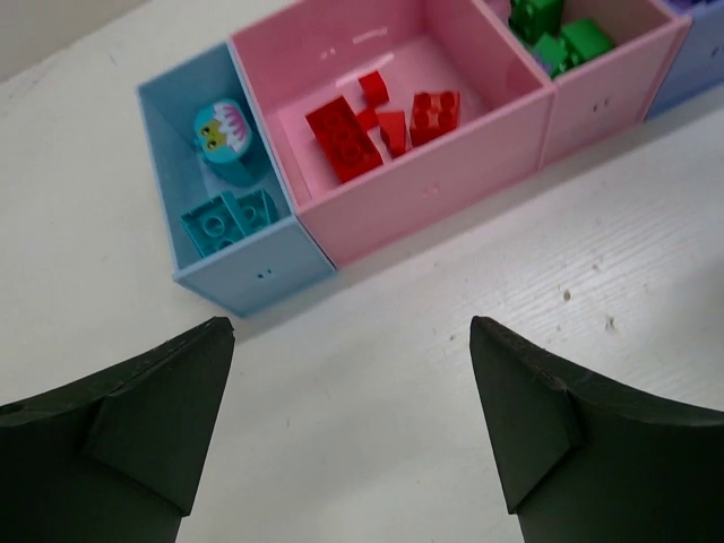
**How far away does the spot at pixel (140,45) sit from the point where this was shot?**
about 451 mm

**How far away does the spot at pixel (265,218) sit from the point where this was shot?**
about 308 mm

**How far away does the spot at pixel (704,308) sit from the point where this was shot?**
about 237 mm

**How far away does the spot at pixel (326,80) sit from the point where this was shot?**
about 357 mm

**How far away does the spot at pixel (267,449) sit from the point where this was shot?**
about 263 mm

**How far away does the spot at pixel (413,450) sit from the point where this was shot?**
about 244 mm

